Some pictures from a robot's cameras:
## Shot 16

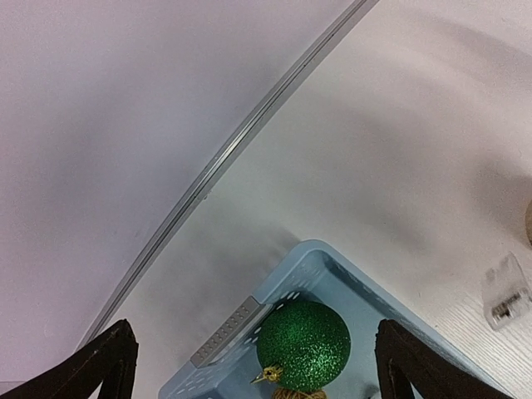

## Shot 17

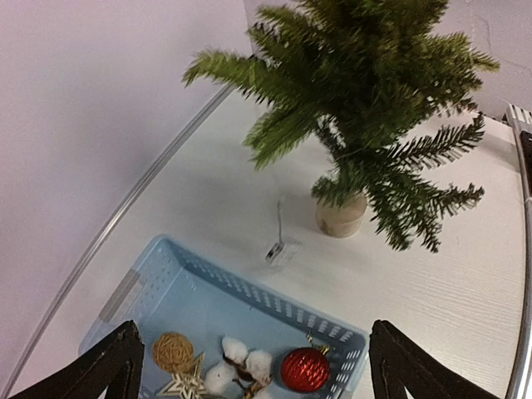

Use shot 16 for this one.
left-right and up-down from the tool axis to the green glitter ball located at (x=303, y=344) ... 33 mm to the right, 88 mm down
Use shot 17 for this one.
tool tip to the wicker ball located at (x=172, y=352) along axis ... 129 mm
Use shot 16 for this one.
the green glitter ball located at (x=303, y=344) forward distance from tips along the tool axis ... 58 mm
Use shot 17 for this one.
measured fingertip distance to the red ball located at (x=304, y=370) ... 230 mm
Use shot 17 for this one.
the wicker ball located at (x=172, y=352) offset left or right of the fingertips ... 106 mm to the left
